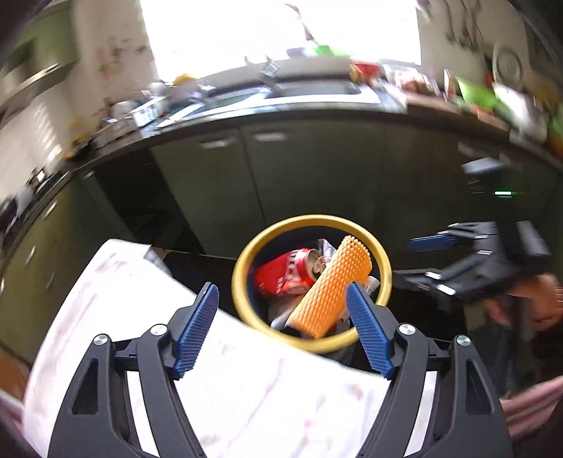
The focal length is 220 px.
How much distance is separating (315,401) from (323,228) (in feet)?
0.927

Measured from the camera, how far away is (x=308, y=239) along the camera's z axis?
0.394m

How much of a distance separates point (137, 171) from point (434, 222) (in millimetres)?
1215

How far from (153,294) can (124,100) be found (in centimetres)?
156.7

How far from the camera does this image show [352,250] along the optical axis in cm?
28.1

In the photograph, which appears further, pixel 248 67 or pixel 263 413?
pixel 248 67

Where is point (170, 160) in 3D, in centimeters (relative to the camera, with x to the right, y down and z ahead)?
(-40.6, -26.7, 70.7)

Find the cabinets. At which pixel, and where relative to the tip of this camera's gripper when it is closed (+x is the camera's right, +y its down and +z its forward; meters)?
[316, 183], offset (0.116, -0.185, 0.520)

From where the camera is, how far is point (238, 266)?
332 millimetres

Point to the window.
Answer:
(281, 31)

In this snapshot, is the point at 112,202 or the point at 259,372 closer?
the point at 259,372

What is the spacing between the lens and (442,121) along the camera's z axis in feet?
1.278

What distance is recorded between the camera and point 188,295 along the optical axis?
0.259 meters

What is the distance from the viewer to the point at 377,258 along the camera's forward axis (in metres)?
0.307

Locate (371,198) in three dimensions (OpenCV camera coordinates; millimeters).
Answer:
(290, -108, 638)

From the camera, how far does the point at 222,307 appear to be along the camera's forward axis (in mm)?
961

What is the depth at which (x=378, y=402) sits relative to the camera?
5.47 inches

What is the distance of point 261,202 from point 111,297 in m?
0.584

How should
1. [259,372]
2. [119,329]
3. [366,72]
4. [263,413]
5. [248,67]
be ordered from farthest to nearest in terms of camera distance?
[248,67]
[366,72]
[119,329]
[259,372]
[263,413]
